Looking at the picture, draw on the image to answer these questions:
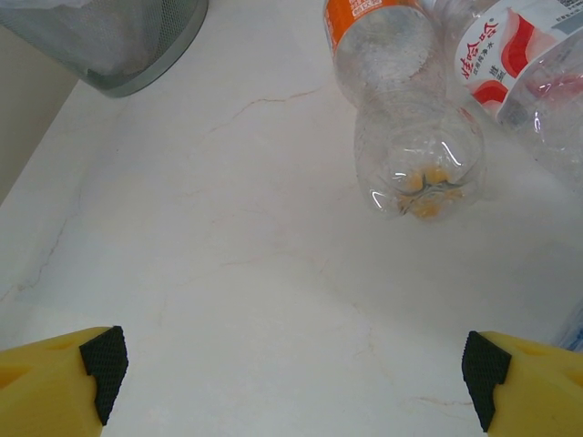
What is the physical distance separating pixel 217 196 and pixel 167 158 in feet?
0.324

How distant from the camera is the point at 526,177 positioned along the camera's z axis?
8.34 inches

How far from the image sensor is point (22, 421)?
6.1 cm

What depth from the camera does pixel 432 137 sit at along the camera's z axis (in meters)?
0.184

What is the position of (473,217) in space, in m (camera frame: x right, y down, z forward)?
(0.112, -0.001, 0.217)

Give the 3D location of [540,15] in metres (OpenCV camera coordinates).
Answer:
(0.129, -0.105, 0.182)

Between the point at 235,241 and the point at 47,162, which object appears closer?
the point at 235,241

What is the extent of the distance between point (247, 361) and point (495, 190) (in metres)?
0.196

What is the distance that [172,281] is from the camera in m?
0.310

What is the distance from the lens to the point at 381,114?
0.667ft

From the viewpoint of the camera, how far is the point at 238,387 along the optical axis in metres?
0.243

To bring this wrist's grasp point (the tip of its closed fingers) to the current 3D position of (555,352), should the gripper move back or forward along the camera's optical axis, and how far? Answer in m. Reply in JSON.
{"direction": "back", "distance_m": 0.017}

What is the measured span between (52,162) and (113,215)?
0.679ft

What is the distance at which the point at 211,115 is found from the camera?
380 mm

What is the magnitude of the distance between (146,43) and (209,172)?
0.680 feet

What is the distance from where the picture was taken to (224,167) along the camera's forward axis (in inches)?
13.27

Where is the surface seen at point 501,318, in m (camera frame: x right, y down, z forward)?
(0.113, 0.053, 0.190)

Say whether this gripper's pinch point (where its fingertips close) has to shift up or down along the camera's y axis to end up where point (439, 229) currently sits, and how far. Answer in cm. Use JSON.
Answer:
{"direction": "up", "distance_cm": 2.7}

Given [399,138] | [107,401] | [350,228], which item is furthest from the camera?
[350,228]

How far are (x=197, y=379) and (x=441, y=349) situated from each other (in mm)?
171

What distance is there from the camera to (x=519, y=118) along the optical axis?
19.4 cm

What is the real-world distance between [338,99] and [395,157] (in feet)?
0.453

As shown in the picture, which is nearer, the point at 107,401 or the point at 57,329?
the point at 107,401

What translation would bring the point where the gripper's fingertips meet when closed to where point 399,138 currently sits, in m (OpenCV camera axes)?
(0.057, -0.076, 0.096)

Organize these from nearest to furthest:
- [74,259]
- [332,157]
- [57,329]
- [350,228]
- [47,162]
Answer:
[350,228]
[332,157]
[57,329]
[74,259]
[47,162]

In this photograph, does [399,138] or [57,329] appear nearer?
[399,138]

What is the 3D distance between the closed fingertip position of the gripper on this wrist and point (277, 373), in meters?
0.157
